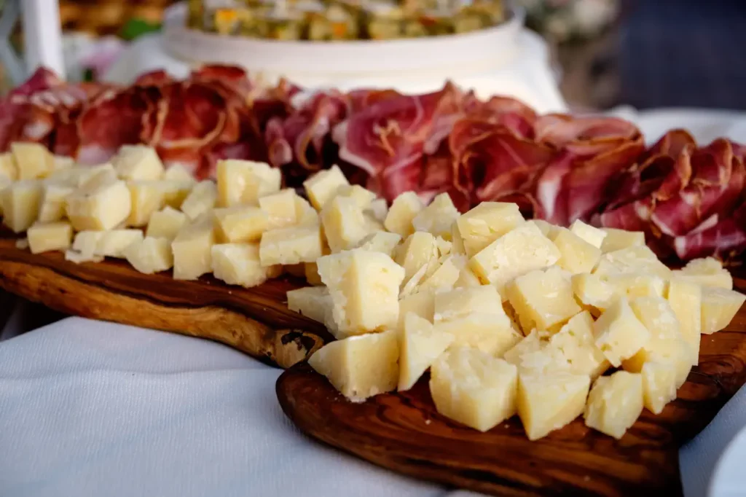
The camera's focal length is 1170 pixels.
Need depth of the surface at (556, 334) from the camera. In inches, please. Approximately 13.6 inches.
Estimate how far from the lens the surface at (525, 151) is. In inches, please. Close to 18.1 inches.
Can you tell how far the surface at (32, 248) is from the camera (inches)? About 17.6 inches.
